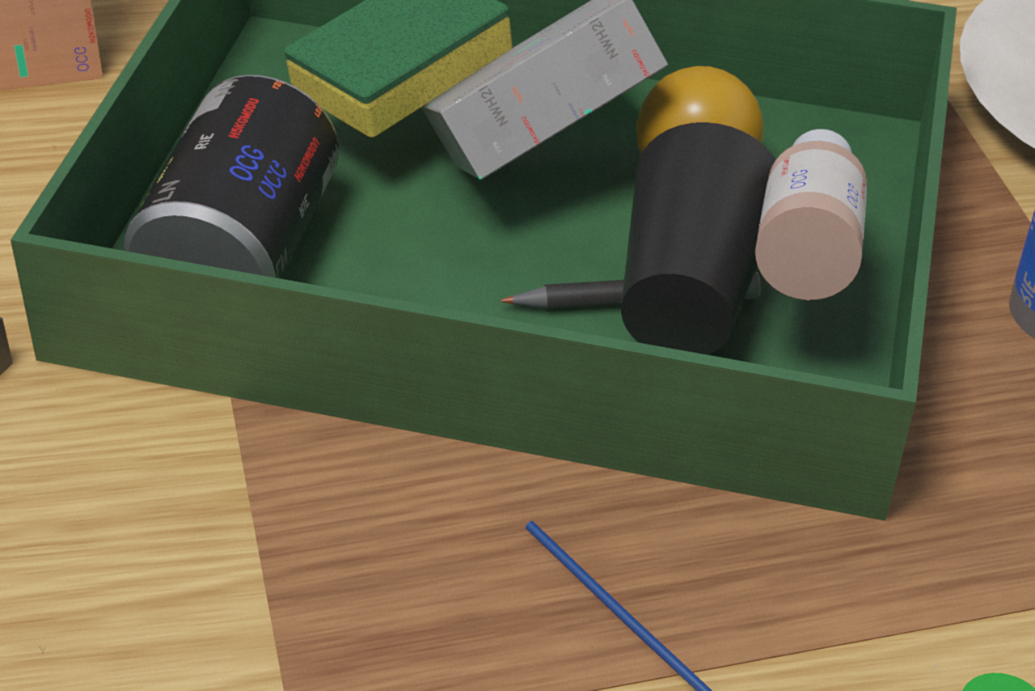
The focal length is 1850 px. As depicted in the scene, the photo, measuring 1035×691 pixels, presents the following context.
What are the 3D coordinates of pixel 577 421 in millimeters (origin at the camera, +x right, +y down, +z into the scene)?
(27, 33, 817)

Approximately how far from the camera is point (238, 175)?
2.816 ft

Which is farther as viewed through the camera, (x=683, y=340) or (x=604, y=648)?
(x=683, y=340)

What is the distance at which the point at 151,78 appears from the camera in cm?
93.9

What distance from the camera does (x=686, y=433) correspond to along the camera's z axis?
80.7cm

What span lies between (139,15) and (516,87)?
11.72 inches

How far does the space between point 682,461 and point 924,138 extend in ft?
0.805

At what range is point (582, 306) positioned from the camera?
89.8 cm

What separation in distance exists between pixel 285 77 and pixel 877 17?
0.327m

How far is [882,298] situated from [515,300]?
0.183 meters

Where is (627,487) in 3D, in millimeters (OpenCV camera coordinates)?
(49, 63, 826)

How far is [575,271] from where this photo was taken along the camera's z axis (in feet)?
3.034

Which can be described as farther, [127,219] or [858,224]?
[127,219]

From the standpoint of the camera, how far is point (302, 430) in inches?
33.28

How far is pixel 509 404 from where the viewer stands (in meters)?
0.820

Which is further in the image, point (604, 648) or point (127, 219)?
point (127, 219)

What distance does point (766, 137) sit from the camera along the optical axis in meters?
1.008
